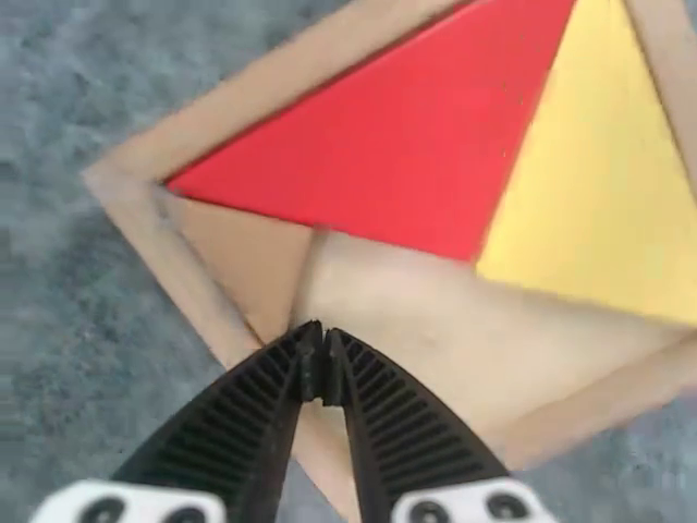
- Give the 3D distance separating the large red triangle near (403, 143) and the square wooden tray near (186, 263). I need it in millimetres. Roughly is fine. Spell it out.
- fifty-nine millimetres
- Depth reading at the yellow triangle near (588, 208) in millimetres? Roughly is fine. Spell it out.
- one hundred twenty-three millimetres
- In this picture, how far from the camera is the square wooden tray near (186, 263) in millimetres? Roughly is fine. Spell it out.
- one hundred eighteen millimetres
- From where the camera stands, is the surface at (631, 436) or the large red triangle near (403, 143) closer?
- the large red triangle near (403, 143)
- How far from the camera would you say the surface at (475, 163) is in millimetres? Roughly is fine. Spell it out.
- one hundred seventeen millimetres
- how far away is the surface at (300, 291) from the camera in this shot
I need it in millimetres. Roughly is fine. Spell it out.
- one hundred twenty-four millimetres
